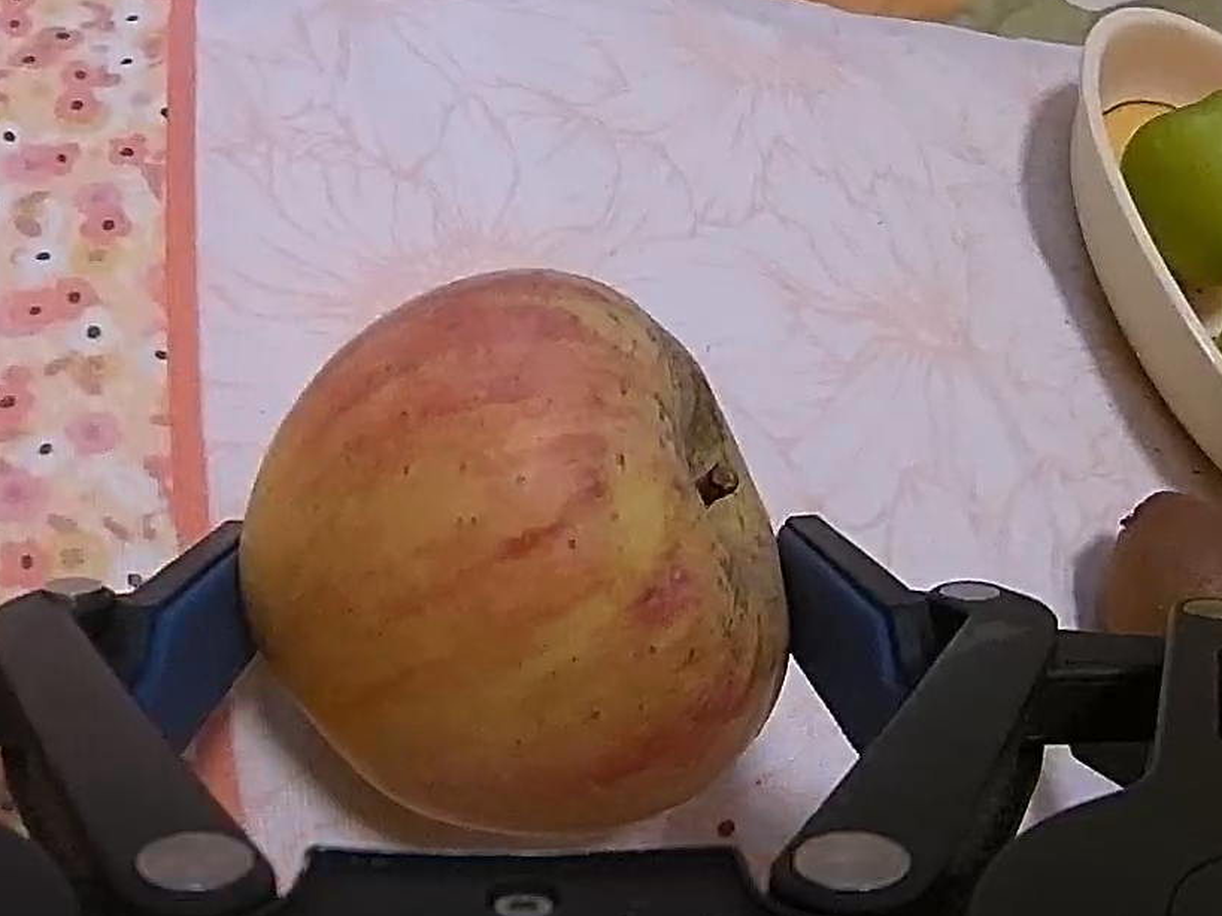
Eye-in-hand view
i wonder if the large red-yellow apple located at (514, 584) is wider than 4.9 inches no
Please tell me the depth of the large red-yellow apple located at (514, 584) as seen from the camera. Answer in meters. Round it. 0.11
